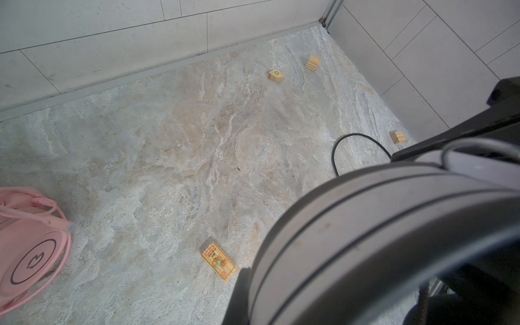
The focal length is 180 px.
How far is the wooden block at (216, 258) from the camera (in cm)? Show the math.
Physical size ~ 5.9 cm
Endpoints: (207, 248), (231, 275)
Size in the image = sqrt((231 - 207)**2 + (275 - 248)**2) = 36 px
Depth = focal length * physical size / size in the image = 180 * 5.9 / 36 = 29.5 cm
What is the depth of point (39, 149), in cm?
31.2
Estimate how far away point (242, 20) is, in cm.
47.8
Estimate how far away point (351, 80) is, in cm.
56.0
